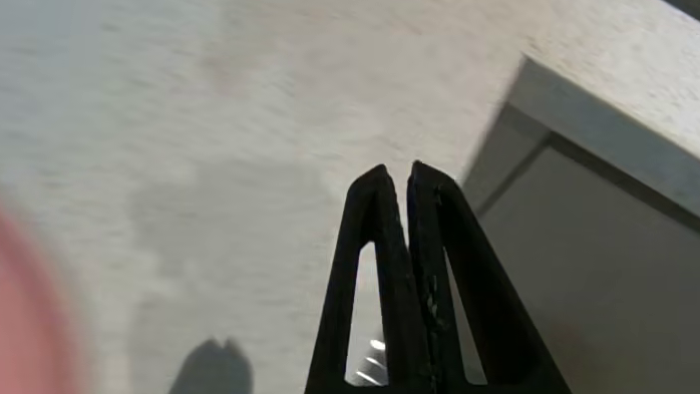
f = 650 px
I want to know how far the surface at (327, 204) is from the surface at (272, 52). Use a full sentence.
The distance of the surface at (327, 204) from the surface at (272, 52) is about 83 millimetres.
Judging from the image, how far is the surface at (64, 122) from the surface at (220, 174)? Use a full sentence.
Taking depth into account, the surface at (64, 122) and the surface at (220, 174) are 68 millimetres apart.
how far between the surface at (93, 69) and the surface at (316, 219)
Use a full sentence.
The surface at (93, 69) and the surface at (316, 219) are 122 millimetres apart.
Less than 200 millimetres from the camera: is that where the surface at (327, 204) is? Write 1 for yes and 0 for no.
0
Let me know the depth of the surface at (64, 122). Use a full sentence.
The scene depth at the surface at (64, 122) is 278 millimetres.
